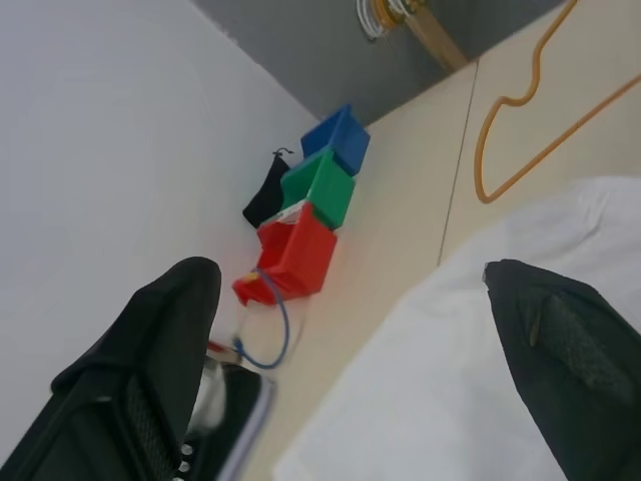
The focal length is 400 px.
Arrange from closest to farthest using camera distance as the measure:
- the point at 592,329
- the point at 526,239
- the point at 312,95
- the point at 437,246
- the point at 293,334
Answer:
the point at 592,329 → the point at 526,239 → the point at 437,246 → the point at 293,334 → the point at 312,95

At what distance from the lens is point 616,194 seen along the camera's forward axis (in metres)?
0.271

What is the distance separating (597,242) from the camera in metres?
0.265

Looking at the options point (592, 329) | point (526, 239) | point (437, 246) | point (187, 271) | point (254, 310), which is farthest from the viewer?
point (254, 310)

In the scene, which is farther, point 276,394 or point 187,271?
point 276,394

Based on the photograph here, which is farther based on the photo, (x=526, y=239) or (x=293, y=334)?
(x=293, y=334)

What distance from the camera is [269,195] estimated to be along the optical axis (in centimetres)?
77.7

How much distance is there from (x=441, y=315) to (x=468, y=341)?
35 millimetres

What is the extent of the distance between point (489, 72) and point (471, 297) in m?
0.375

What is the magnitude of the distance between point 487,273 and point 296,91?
0.867 meters

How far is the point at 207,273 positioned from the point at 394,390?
0.296 m

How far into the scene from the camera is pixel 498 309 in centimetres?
9.1

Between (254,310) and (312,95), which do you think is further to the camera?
(312,95)

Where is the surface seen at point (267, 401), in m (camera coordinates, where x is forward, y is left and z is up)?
(0.486, 0.065, -0.196)

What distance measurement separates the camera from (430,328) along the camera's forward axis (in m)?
0.339

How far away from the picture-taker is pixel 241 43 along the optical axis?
0.828 meters

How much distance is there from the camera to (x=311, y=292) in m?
0.574

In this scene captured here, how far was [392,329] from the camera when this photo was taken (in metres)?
0.363

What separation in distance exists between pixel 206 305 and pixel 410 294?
29.1 cm

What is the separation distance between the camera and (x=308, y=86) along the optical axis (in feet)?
2.846

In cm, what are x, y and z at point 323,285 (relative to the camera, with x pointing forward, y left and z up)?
(57.5, -0.4, -6.1)

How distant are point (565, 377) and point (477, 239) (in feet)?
0.913

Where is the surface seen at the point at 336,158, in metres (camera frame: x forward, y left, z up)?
(0.690, -0.028, 0.147)
